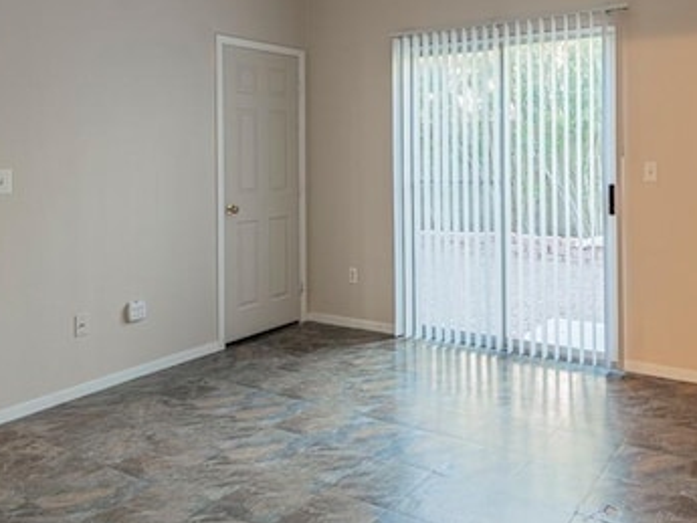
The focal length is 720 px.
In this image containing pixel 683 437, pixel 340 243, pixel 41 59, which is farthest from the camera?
pixel 340 243

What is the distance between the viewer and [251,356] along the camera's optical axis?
4.83 meters

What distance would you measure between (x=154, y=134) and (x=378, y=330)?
2.06 metres

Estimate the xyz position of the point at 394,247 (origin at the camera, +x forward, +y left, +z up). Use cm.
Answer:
(517, -35, 10)

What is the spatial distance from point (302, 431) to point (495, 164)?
83.1 inches

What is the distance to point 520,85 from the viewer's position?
4369 mm

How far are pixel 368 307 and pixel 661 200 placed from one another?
2.34 m

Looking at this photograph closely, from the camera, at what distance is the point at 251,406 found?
3.87 m

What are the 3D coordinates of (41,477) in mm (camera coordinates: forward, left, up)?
(3137, 1210, -867)

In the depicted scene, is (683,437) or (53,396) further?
(53,396)

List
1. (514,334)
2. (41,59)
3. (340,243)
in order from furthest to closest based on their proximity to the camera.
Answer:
(340,243)
(514,334)
(41,59)

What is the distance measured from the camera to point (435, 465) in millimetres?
2998

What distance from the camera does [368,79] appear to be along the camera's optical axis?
17.1 ft

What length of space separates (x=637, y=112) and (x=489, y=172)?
1.03 meters

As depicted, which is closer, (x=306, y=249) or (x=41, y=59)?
(x=41, y=59)

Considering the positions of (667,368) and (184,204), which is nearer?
(667,368)

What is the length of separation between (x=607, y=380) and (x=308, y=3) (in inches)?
138

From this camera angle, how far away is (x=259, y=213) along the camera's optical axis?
17.3ft

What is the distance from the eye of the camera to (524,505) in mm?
2597

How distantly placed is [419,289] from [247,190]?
138 cm

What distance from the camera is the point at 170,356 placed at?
4684mm

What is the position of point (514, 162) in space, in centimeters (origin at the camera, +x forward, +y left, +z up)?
(443, -105, 63)

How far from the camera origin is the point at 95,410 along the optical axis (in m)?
3.92
